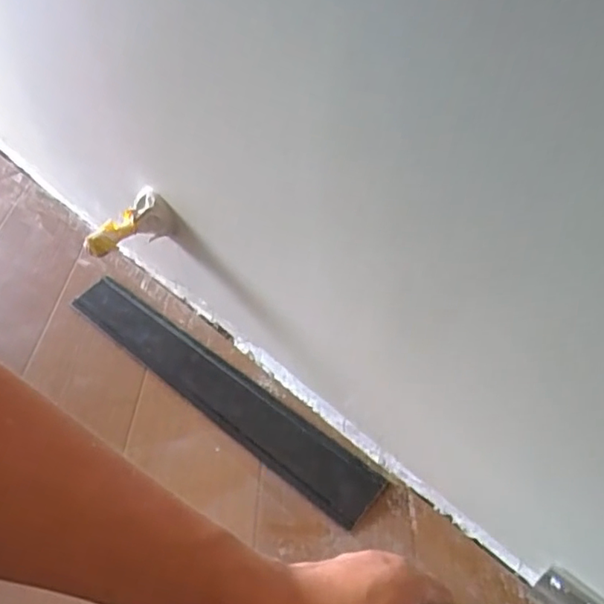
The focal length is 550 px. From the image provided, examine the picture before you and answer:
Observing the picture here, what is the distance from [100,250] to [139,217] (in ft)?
0.156

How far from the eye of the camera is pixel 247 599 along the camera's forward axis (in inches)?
11.41

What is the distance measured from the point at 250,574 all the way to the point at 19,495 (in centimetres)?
12.2

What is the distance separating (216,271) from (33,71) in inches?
12.37

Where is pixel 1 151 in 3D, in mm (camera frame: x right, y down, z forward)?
(-456, -229, 841)

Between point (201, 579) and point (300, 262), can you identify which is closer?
point (201, 579)

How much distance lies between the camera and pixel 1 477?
24.7cm

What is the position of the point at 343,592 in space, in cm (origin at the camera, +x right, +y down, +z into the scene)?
(2.3, 16.3, 31.1)

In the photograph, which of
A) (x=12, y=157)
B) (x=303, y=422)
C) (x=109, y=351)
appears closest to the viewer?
(x=303, y=422)

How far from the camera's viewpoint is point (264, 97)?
0.273 metres

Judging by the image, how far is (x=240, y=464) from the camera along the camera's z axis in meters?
0.489

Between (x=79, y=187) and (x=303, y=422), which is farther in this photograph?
(x=79, y=187)

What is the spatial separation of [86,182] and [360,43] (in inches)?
22.26

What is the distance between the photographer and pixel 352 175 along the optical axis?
30.0 cm

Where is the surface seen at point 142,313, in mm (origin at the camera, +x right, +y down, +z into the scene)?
(-176, 13, 610)

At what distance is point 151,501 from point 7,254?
542mm

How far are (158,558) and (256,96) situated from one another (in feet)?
0.781

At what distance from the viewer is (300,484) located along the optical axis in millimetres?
470

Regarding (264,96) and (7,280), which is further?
(7,280)

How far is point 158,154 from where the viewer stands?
0.461 meters

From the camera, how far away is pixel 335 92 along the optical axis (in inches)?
8.38

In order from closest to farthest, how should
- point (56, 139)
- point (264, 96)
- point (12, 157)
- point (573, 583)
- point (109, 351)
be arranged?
point (264, 96) < point (573, 583) < point (109, 351) < point (56, 139) < point (12, 157)

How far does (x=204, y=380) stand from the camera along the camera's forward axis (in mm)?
549
